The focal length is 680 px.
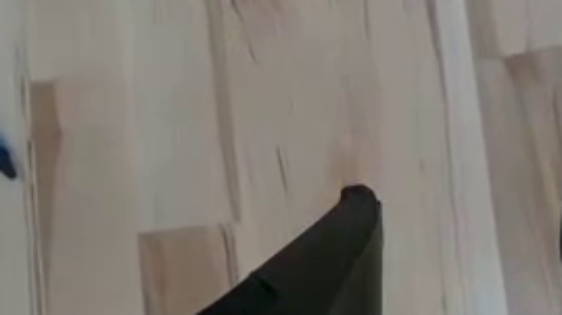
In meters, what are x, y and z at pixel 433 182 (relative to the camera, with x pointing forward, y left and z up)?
(0.217, -0.050, -0.008)

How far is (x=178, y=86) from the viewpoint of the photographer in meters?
0.259

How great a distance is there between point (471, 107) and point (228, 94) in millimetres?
88

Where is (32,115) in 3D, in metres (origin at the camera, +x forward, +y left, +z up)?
(0.289, 0.095, 0.017)

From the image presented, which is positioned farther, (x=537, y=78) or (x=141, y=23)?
(x=141, y=23)

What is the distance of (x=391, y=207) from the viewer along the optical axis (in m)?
0.223

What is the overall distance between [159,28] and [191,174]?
5.6cm

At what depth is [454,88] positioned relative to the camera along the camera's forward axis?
21.3cm

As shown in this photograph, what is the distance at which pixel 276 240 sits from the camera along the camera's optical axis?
0.242 meters

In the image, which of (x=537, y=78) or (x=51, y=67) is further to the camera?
(x=51, y=67)

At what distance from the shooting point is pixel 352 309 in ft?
0.252

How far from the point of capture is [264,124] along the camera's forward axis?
0.244 m

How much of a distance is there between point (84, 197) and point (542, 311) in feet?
0.569

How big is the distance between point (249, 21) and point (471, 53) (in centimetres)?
8.2

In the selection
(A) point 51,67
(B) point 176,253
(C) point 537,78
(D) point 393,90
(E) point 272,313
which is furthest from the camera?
(A) point 51,67

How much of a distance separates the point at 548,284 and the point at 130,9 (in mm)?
181

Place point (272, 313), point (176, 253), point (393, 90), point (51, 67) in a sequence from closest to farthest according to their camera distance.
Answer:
point (272, 313) < point (393, 90) < point (176, 253) < point (51, 67)

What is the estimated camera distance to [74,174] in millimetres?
280

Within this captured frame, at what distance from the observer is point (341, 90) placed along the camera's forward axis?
0.757 ft

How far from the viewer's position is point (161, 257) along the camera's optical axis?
0.263 metres

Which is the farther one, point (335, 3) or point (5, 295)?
point (5, 295)

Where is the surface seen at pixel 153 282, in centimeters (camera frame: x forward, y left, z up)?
(26.4, 4.4, -4.5)

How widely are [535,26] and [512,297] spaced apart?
0.086 meters
